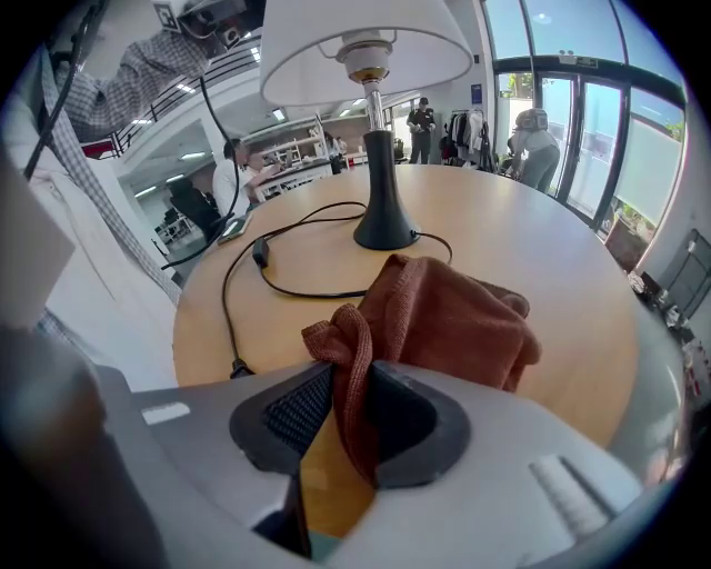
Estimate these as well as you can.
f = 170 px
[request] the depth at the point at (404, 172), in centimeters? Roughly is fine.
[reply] 54 cm
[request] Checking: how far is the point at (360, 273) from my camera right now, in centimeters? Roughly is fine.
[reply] 18 cm
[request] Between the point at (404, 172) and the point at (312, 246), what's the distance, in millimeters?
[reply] 520 mm
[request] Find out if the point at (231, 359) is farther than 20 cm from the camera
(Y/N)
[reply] N
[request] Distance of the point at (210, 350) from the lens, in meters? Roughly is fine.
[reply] 0.13 m
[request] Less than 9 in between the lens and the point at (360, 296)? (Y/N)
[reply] Y
